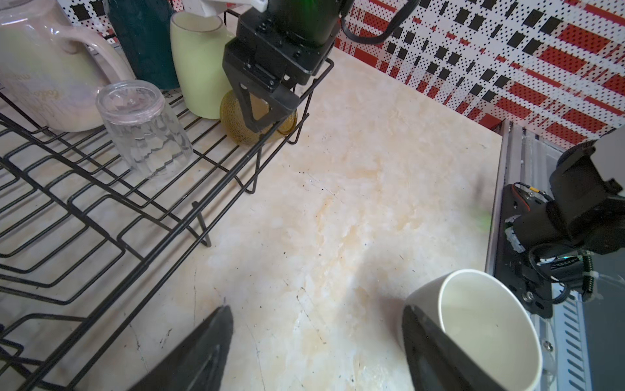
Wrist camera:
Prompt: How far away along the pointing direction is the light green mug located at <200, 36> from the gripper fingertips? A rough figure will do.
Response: 0.24m from the fingertips.

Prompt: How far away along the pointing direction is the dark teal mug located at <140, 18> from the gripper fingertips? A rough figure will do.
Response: 0.28m from the fingertips.

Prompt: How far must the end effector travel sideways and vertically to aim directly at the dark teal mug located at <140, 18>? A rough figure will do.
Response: 0.22m left and 0.15m up in the gripper frame.

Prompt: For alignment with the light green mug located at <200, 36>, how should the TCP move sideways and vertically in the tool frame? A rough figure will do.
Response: Shift it 0.13m left and 0.13m up.

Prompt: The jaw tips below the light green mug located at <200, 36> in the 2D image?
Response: Yes.

